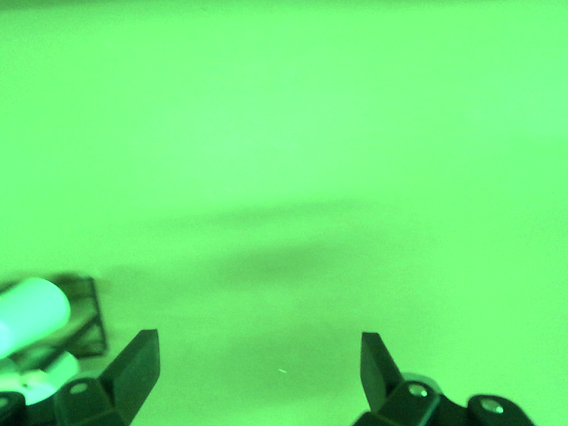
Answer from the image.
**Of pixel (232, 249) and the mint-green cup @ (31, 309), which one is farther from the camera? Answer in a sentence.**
Between the mint-green cup @ (31, 309) and pixel (232, 249), the greater distance from the camera belongs to pixel (232, 249).

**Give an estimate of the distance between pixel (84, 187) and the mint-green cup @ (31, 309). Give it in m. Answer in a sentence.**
The segment joining pixel (84, 187) and the mint-green cup @ (31, 309) has a length of 0.193 metres.

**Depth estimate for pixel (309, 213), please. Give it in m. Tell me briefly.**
Measured from the camera, pixel (309, 213) is 0.563 metres away.

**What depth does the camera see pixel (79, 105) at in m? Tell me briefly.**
The camera sees pixel (79, 105) at a depth of 0.511 metres.

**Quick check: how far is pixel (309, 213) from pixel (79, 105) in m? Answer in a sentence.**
Taking depth into account, pixel (309, 213) and pixel (79, 105) are 0.389 metres apart.

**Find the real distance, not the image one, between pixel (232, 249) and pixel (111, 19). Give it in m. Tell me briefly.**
Going straight from pixel (232, 249) to pixel (111, 19) covers 0.386 metres.

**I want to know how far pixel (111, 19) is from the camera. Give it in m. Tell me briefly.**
The distance between the lens and pixel (111, 19) is 0.498 metres.

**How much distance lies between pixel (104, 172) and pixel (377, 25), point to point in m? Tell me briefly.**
The 3D distance between pixel (104, 172) and pixel (377, 25) comes to 0.480 metres.

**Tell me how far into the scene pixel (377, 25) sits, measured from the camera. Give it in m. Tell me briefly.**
The camera sees pixel (377, 25) at a depth of 0.530 metres.

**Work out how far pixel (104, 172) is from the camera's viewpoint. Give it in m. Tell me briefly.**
Pixel (104, 172) has a depth from the camera of 0.527 metres.

